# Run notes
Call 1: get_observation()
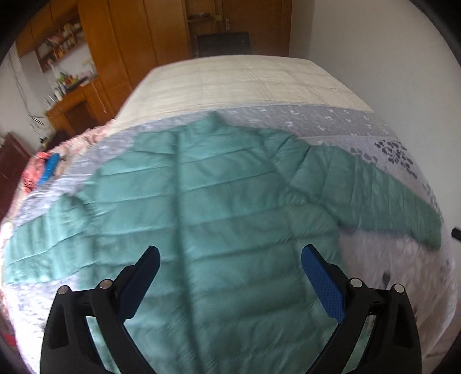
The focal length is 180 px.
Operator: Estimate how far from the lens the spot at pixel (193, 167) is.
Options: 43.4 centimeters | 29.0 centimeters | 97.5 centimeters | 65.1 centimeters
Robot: 29.0 centimeters
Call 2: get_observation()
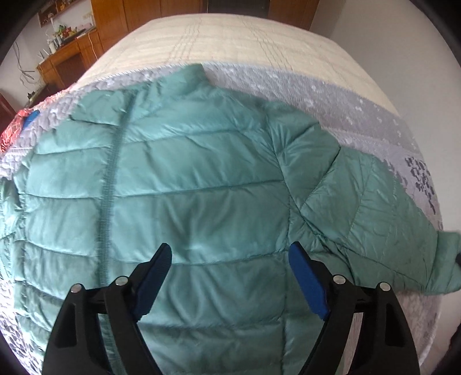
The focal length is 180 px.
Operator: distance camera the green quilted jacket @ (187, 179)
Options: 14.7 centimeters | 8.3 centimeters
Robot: 14.7 centimeters
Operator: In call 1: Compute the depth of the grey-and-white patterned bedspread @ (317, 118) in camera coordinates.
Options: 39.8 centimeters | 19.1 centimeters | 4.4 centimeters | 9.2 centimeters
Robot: 39.8 centimeters
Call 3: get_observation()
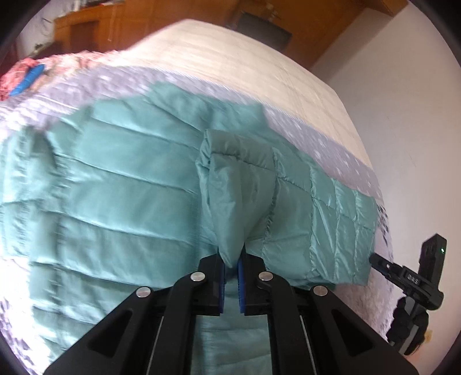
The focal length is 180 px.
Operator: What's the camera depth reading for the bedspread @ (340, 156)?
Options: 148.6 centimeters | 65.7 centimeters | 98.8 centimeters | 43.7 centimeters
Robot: 43.7 centimeters
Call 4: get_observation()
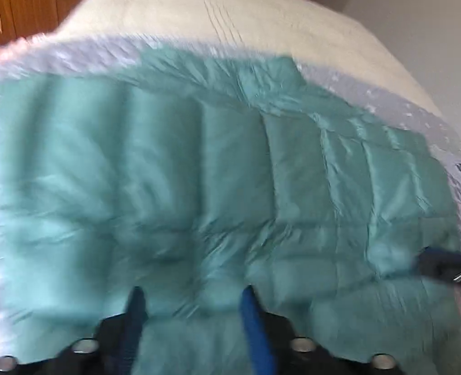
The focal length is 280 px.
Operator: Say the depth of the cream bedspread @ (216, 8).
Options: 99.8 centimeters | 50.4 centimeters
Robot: 50.4 centimeters
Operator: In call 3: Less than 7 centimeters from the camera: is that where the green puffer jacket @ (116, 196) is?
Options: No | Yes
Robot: No
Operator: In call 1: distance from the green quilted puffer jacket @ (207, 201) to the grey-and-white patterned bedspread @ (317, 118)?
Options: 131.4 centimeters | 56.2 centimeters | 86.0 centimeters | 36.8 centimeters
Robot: 36.8 centimeters
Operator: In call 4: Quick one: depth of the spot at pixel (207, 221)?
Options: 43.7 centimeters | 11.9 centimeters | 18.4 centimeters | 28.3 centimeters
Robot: 18.4 centimeters
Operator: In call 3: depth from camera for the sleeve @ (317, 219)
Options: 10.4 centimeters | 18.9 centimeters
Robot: 18.9 centimeters
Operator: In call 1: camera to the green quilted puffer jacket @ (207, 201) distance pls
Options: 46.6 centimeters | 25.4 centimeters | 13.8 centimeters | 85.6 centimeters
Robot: 25.4 centimeters
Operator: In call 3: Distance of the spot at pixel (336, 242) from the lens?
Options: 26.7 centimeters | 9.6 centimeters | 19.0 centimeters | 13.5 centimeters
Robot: 19.0 centimeters
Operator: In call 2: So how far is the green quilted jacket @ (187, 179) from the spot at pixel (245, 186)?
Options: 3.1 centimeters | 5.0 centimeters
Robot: 5.0 centimeters
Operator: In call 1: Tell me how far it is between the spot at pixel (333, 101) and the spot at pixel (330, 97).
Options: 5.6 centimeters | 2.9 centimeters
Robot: 2.9 centimeters
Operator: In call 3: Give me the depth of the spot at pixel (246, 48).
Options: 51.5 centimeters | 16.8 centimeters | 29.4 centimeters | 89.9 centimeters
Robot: 51.5 centimeters
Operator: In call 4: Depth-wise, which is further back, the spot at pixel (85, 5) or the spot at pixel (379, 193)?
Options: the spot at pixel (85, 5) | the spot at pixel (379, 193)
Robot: the spot at pixel (85, 5)
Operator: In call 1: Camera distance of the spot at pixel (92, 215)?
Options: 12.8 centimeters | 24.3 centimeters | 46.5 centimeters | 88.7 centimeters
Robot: 24.3 centimeters
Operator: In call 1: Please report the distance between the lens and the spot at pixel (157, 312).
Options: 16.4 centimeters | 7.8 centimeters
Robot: 16.4 centimeters
